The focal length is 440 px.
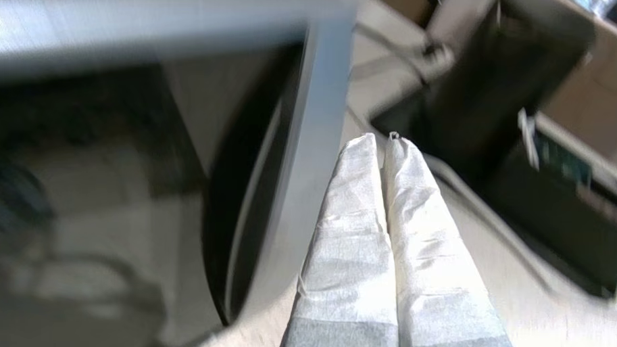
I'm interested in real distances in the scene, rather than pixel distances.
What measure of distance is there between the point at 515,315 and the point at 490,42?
0.285m

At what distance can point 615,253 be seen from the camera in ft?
1.432

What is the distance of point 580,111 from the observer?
1717 millimetres

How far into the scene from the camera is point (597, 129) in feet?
5.641

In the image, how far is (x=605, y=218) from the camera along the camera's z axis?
1.405 ft

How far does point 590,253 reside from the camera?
1.491 ft

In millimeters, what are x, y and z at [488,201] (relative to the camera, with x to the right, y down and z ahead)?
(220, 34, 514)

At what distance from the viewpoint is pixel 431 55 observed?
2.422 feet

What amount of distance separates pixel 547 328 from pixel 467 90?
0.269 m

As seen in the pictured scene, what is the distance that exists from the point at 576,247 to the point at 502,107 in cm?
17.7

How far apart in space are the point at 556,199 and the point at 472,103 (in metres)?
0.140

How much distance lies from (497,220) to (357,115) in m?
0.227

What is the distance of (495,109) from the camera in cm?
47.3

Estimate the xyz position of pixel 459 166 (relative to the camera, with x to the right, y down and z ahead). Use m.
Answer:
(0.190, -0.009, 0.535)

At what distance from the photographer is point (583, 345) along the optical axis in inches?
16.62

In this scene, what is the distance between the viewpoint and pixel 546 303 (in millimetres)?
447

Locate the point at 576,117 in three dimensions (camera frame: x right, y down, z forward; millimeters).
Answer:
(1124, -236, 1736)
